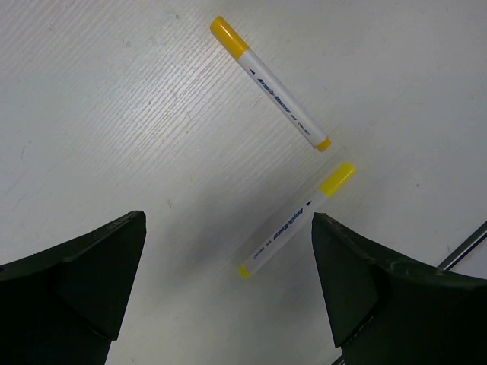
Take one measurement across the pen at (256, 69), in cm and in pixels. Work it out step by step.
Actual size ~ 12.5 cm
Edges: (213, 21), (326, 147)
Size in the image = sqrt((326 - 213)**2 + (147 - 21)**2) = 169 px
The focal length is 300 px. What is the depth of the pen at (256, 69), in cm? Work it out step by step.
Distance = focal length * actual size / size in the image = 300 * 12.5 / 169 = 22.2 cm
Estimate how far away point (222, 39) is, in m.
0.215
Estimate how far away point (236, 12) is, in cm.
21.4
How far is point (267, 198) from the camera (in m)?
0.237
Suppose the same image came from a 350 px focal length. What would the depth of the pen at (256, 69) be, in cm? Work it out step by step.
Distance = focal length * actual size / size in the image = 350 * 12.5 / 169 = 25.9 cm
